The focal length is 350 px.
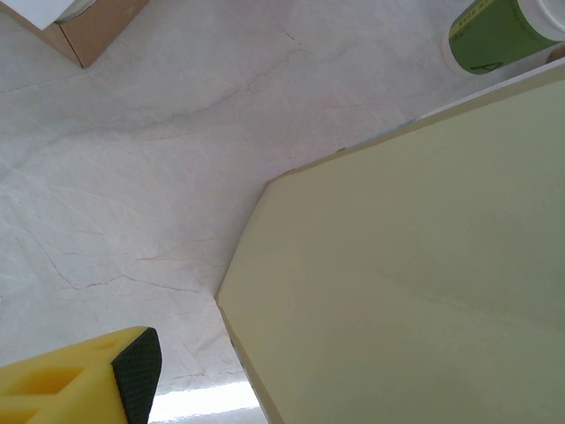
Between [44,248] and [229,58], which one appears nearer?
[44,248]

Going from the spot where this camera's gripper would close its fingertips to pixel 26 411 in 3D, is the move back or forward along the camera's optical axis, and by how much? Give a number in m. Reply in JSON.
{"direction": "back", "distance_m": 0.037}

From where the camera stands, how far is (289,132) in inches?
12.46

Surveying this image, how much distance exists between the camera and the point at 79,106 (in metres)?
0.271

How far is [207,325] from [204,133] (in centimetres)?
16.1

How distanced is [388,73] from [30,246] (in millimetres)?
353

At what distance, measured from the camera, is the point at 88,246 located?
266 mm

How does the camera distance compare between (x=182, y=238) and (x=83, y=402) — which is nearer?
(x=83, y=402)

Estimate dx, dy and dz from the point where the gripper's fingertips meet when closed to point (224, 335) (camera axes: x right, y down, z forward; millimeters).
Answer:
(-45, 67, 196)

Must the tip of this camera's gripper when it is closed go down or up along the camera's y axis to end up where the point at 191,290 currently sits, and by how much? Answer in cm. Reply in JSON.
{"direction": "down", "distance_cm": 2.8}

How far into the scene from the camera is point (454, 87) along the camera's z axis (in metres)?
0.369

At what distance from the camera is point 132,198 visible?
0.910ft

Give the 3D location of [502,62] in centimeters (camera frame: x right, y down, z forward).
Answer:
(21.8, -14.6, 33.2)

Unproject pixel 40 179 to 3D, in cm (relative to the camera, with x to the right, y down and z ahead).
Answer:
(-18.0, -2.5, 26.1)

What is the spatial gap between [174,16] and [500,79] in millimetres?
353

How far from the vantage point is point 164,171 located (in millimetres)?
285

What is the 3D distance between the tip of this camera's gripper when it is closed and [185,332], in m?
0.212

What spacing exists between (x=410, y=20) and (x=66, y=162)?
0.356 metres

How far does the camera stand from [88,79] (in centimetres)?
27.5

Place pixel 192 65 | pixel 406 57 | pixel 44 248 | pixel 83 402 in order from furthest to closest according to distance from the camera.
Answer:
pixel 406 57 > pixel 192 65 > pixel 44 248 > pixel 83 402

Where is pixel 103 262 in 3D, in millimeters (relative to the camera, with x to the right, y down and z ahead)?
(-135, 39, 268)

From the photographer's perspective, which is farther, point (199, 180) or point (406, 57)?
point (406, 57)

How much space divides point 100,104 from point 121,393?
26.1cm

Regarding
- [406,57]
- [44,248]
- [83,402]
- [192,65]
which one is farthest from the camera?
[406,57]

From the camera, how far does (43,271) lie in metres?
0.257

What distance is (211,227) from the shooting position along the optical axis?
0.292 meters

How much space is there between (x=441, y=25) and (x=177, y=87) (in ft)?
0.952
